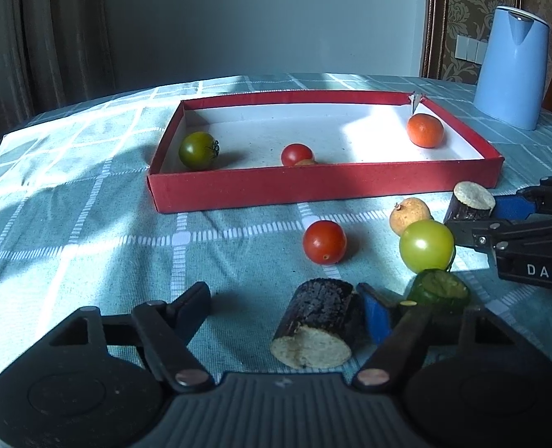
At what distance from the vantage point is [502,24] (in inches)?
14.23

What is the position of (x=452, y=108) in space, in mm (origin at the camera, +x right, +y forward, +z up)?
(309, 453, 200)

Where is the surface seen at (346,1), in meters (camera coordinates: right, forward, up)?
(0.244, 0.859, 0.779)

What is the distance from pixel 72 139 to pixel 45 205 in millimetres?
173

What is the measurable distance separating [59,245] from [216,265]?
0.419ft

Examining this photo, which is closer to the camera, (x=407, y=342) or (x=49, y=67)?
(x=407, y=342)

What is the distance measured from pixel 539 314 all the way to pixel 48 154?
52.4 centimetres

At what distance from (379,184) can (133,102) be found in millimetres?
444

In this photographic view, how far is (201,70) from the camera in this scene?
41.70 inches

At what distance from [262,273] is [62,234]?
0.531ft

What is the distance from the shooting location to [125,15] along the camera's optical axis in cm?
90.5

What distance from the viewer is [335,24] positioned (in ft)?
3.021

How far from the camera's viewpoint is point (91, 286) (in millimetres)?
166

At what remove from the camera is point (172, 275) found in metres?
0.178

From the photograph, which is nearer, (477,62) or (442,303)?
(442,303)

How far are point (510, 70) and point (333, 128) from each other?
1.315ft

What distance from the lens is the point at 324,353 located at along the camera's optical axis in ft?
0.377

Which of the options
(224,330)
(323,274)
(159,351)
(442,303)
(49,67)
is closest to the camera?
(159,351)

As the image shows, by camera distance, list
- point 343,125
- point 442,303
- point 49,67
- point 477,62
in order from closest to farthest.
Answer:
point 442,303 → point 343,125 → point 49,67 → point 477,62

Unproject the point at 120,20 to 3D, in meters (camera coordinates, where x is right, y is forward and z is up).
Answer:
(-0.623, 0.917, 0.796)

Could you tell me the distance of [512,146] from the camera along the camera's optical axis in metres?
0.336

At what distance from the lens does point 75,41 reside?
2.639 ft

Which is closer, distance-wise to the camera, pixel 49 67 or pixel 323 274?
pixel 323 274
